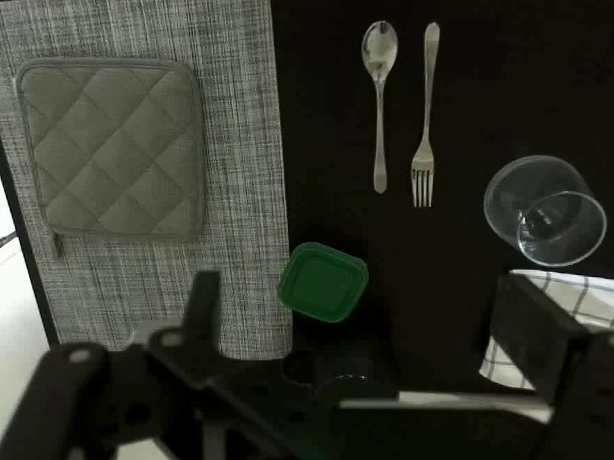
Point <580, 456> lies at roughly 0.08 m from the camera.
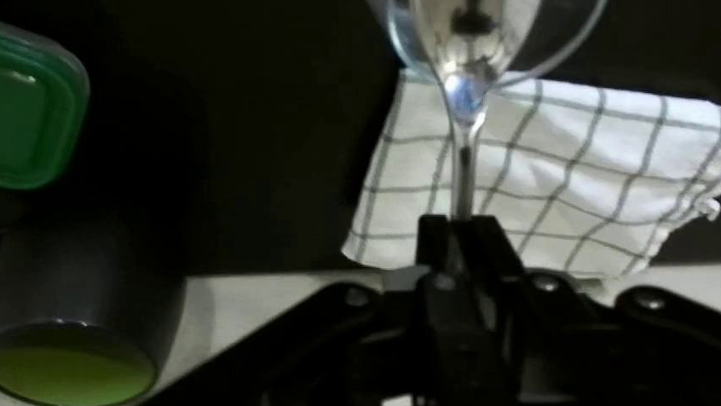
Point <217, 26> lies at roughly 0.31 m from the camera.
